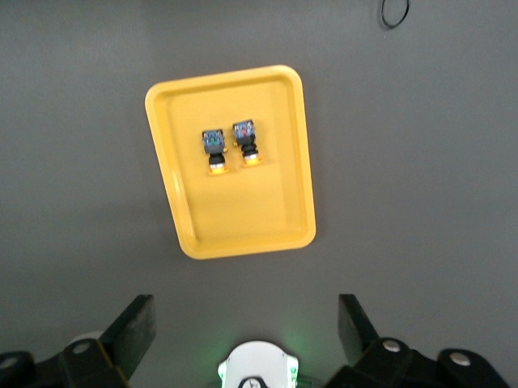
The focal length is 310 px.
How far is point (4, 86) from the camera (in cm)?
54.9
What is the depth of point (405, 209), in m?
0.607
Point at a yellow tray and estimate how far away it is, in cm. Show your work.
Pixel: (254, 209)
Edges: (220, 73), (246, 253)
Apparent size = sqrt((246 - 220)^2 + (253 - 73)^2) = 182 px
Actual size: about 33.3 cm
Depth = focal length * actual size / apparent size = 310 * 33.3 / 182 = 56.7 cm
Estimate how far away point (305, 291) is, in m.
0.672
